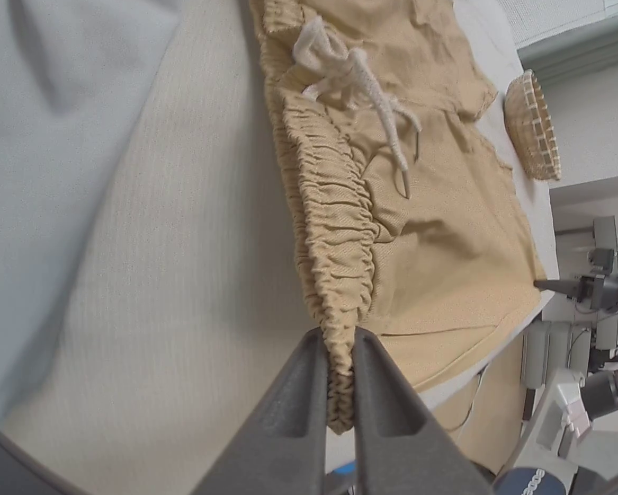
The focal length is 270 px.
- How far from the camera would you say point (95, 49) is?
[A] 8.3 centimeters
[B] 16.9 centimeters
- [A] 8.3 centimeters
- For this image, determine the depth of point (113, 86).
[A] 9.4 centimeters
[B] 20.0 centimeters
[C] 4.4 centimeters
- [A] 9.4 centimeters
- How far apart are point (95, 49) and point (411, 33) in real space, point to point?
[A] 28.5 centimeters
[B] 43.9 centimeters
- [A] 28.5 centimeters
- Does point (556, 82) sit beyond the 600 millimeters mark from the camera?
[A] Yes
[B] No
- [A] Yes
